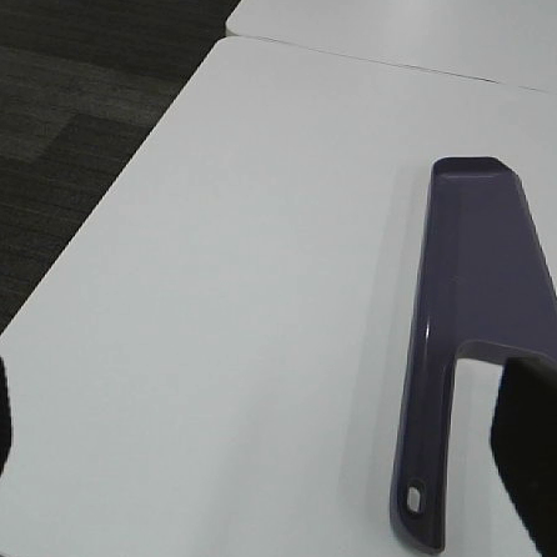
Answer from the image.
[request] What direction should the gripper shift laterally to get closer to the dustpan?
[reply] right
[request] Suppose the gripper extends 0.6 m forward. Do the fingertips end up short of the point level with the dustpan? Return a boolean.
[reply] false
